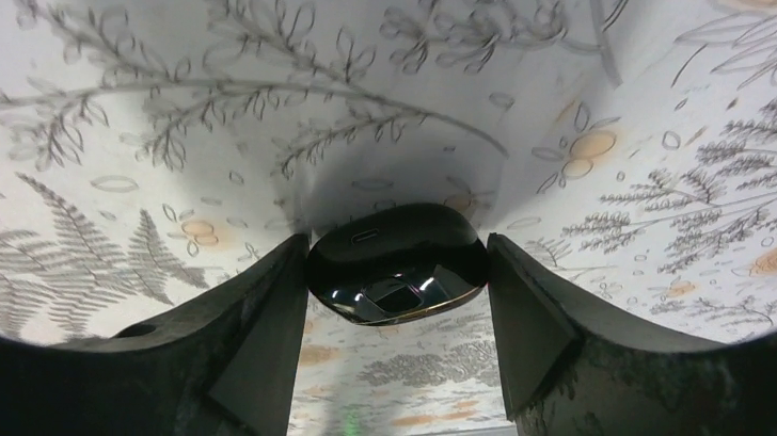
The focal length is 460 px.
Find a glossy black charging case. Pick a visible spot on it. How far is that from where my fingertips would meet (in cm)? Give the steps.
Where the fingertips would meet: at (397, 243), depth: about 14.9 cm
Glossy black charging case: at (397, 267), depth: about 12.9 cm
Ahead = object depth - fingertip depth = 12.9 - 14.9 = -2.0 cm
Right of the fingertips: about 0.0 cm
Down from the fingertips: about 0.4 cm
Distance = sqrt(ahead^2 + right^2 + down^2) = sqrt((-2.0)^2 + 0.0^2 + 0.4^2) = 2.0 cm
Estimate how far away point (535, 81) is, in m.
0.108
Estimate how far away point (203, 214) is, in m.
0.132
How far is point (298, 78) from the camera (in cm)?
9.9
